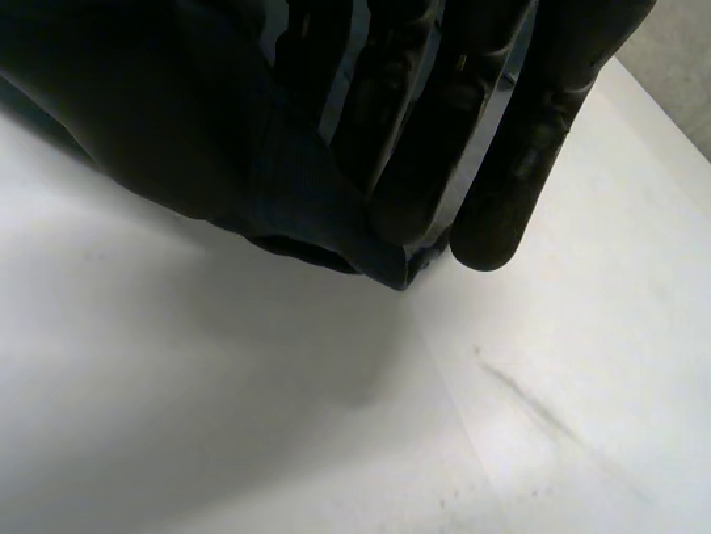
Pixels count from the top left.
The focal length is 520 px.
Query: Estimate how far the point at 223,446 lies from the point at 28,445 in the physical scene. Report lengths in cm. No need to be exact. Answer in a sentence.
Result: Going straight from the point at 28,445 to the point at 223,446 covers 4 centimeters.
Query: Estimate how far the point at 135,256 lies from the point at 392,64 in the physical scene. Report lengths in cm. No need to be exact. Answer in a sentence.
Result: Going straight from the point at 392,64 to the point at 135,256 covers 9 centimeters.
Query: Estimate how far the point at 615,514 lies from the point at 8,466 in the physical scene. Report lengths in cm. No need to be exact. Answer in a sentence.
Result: Going straight from the point at 8,466 to the point at 615,514 covers 19 centimeters.
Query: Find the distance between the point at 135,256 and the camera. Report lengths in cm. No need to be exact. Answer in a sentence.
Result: The point at 135,256 appears at a camera distance of 15 centimeters.
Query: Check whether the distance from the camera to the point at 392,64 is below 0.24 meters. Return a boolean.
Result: true
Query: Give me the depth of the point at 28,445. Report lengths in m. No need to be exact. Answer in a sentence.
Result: The point at 28,445 is at a depth of 0.11 meters.
